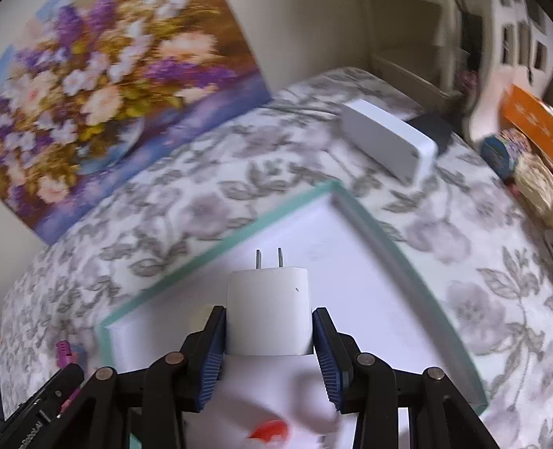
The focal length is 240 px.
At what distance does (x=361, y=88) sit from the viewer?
0.334 m

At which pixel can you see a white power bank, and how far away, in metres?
[389, 146], 0.216 metres

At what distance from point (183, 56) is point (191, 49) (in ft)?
0.051

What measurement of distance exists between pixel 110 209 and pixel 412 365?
464mm

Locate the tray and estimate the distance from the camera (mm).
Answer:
(223, 251), 214 mm

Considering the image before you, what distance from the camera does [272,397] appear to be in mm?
153

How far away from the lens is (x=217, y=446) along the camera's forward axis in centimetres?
13.5

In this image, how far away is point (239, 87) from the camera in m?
0.335

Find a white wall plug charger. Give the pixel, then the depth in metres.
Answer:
[268,312], 0.105 metres

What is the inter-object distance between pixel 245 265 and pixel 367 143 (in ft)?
0.601

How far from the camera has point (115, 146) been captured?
32.8 cm

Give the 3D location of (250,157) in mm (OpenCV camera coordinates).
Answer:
(-33, -86, 301)

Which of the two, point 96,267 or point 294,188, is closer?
point 294,188

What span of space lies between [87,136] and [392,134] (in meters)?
0.433

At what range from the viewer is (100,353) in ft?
0.695

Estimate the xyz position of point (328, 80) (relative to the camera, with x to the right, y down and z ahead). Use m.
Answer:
(0.093, -0.254, 0.367)

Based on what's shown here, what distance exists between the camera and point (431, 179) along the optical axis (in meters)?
0.218

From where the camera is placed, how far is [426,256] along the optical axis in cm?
18.1

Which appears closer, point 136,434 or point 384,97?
point 136,434

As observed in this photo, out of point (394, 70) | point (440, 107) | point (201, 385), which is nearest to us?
point (201, 385)
